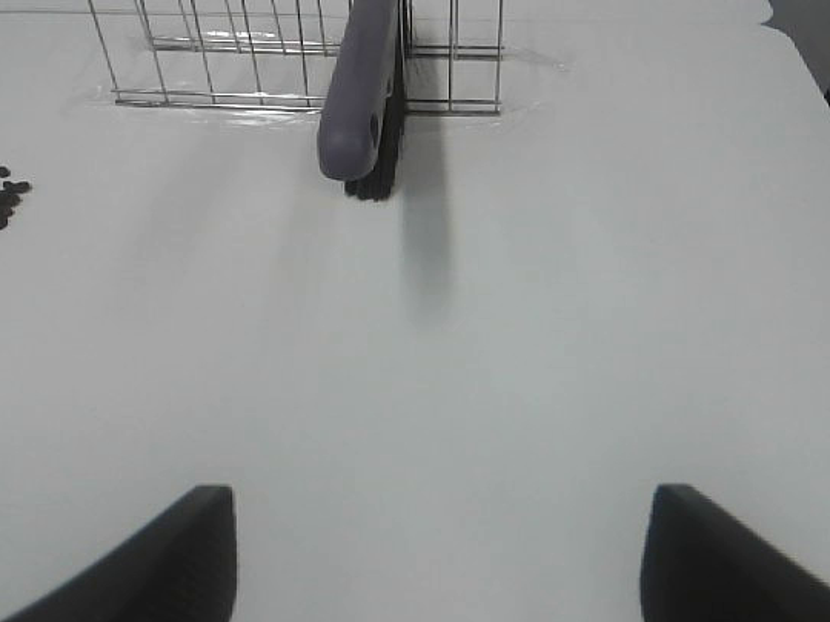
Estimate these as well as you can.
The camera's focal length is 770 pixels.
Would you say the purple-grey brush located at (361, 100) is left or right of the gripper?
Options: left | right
left

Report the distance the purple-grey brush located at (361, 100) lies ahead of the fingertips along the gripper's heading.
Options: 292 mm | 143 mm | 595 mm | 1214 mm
292 mm

